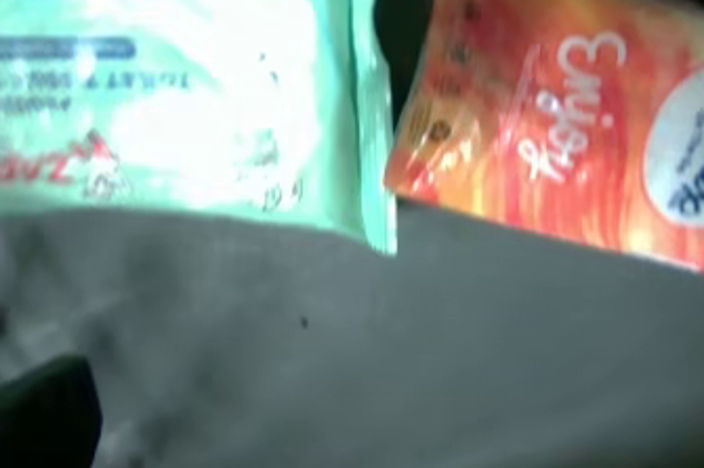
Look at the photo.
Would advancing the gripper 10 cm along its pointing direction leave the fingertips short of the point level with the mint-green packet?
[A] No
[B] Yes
A

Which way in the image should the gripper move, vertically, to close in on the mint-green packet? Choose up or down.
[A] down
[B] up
B

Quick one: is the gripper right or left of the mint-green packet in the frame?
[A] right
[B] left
A

